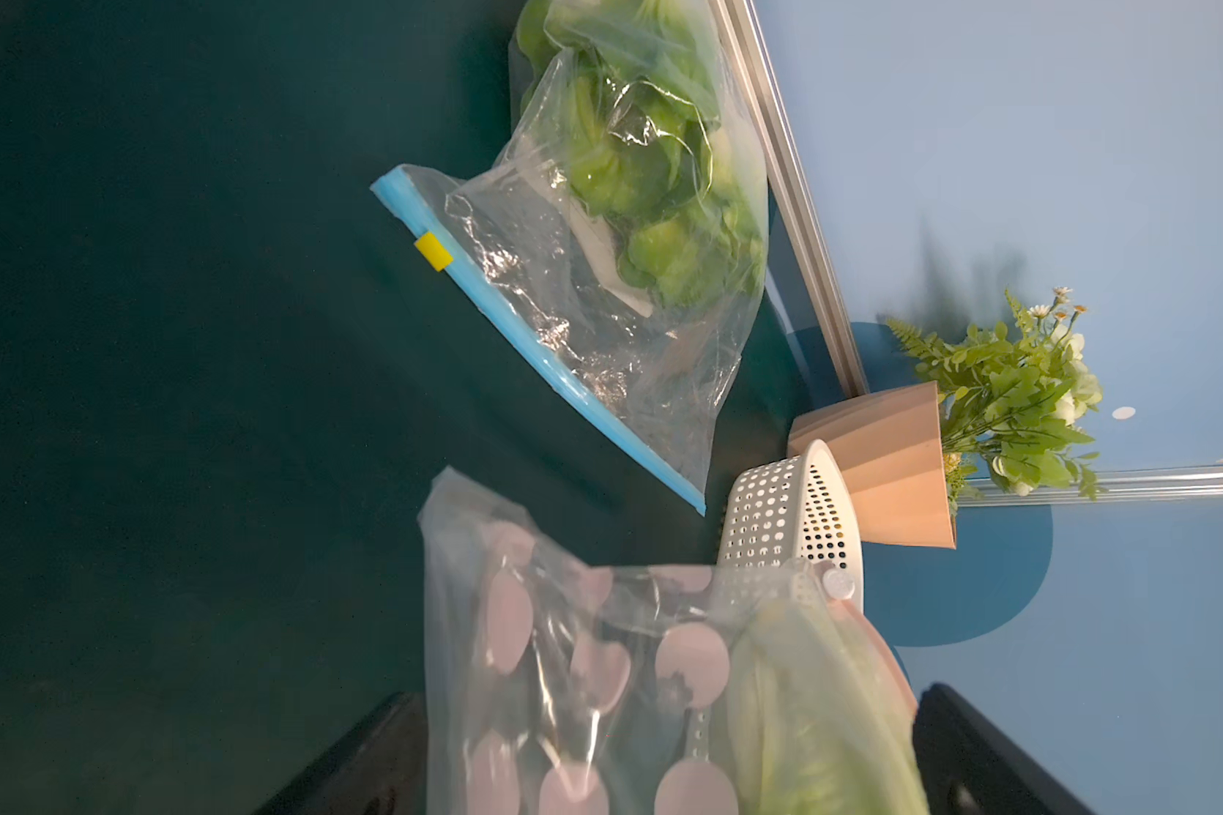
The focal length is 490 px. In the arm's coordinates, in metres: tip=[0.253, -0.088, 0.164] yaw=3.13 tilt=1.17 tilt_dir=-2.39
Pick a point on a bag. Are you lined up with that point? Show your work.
Bag: pixel (603, 244)
Going straight down, the gripper lands at: (296, 630)
Error right in the picture ≈ 0.099 m
Error up in the picture ≈ 0.173 m
Picture right, in the arm's axes = (cos(yaw), sin(yaw)) = (cos(3.13), sin(3.13)) = (-1.000, 0.012)
Picture up, in the arm's axes = (-sin(yaw), cos(yaw)) = (-0.012, -1.000)
Move = error right · picture right + error up · picture up = 0.099 · (-1.000, 0.012) + 0.173 · (-0.012, -1.000) = (-0.101, -0.172) m
Target = tip + move = (0.253, -0.088) + (-0.101, -0.172) = (0.152, -0.260) m
Distance to move = √((-0.101)² + (-0.172)²) = 0.199 m
Lined up (within 0.02 m)? 0.199 ≥ 0.02, so no
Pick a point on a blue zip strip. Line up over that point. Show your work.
Blue zip strip: pixel (394, 190)
Going straight down, the gripper lands at: (296, 630)
Error right in the picture ≈ 0.000 m
Error up in the picture ≈ 0.152 m
Picture right, in the arm's axes = (cos(yaw), sin(yaw)) = (cos(3.13), sin(3.13)) = (-1.000, 0.012)
Picture up, in the arm's axes = (-sin(yaw), cos(yaw)) = (-0.012, -1.000)
Move = error right · picture right + error up · picture up = 0.000 · (-1.000, 0.012) + 0.152 · (-0.012, -1.000) = (-0.002, -0.152) m
Target = tip + move = (0.253, -0.088) + (-0.002, -0.152) = (0.251, -0.240) m
Distance to move = √((-0.002)² + (-0.152)²) = 0.152 m
Lined up before the move (within 0.02 m)? 0.152 ≥ 0.02, so no
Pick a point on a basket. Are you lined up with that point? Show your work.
Basket: pixel (789, 516)
Going straight down, the gripper lands at: (296, 630)
Error right in the picture ≈ 0.301 m
Error up in the picture ≈ 0.042 m
Picture right, in the arm's axes = (cos(yaw), sin(yaw)) = (cos(3.13), sin(3.13)) = (-1.000, 0.012)
Picture up, in the arm's axes = (-sin(yaw), cos(yaw)) = (-0.012, -1.000)
Move = error right · picture right + error up · picture up = 0.301 · (-1.000, 0.012) + 0.042 · (-0.012, -1.000) = (-0.302, -0.038) m
Target = tip + move = (0.253, -0.088) + (-0.302, -0.038) = (-0.049, -0.126) m
Distance to move = √((-0.302)² + (-0.038)²) = 0.304 m
Lined up (within 0.02 m)? 0.304 ≥ 0.02, so no
